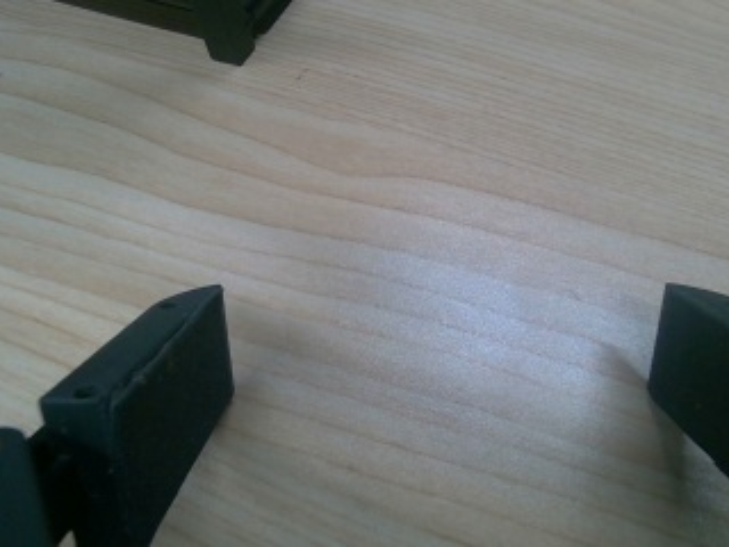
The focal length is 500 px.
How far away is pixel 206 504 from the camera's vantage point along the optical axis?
4.69 inches

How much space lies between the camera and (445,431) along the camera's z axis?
0.12 metres

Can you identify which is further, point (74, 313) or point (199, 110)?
point (199, 110)

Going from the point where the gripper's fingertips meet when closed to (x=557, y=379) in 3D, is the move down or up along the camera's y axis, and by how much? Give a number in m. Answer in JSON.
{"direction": "down", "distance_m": 0.022}

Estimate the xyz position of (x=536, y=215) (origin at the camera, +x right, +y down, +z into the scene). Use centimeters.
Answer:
(5.5, -1.9, 15.6)

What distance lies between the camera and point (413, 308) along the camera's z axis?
0.465ft

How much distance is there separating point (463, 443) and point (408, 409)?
0.02 meters

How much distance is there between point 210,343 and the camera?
0.09 metres

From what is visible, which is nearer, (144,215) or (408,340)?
(408,340)

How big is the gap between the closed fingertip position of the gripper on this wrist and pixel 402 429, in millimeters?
36

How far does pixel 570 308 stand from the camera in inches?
5.51

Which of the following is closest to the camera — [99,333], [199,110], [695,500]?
[695,500]

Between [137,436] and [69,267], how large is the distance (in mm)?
107

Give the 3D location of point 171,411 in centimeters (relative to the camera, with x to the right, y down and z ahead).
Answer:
(-2.9, 2.1, 7.5)

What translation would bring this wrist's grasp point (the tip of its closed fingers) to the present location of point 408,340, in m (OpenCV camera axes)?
(-0.003, 0.012, 0.026)

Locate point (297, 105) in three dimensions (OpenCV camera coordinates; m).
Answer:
(-0.024, -0.061, 0.183)

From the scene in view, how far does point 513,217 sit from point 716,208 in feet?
0.22

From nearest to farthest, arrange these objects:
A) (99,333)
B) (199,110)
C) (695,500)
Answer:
(695,500) → (99,333) → (199,110)

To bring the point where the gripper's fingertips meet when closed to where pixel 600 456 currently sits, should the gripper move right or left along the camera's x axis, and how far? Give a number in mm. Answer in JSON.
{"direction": "right", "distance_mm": 44}

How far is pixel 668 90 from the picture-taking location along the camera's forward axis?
0.18m

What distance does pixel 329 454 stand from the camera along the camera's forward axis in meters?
0.12

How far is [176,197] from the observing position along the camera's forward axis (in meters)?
0.17

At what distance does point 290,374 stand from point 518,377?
0.06 m

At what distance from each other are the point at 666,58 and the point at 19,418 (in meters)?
0.25

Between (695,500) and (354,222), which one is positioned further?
(354,222)

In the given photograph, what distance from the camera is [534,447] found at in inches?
4.80
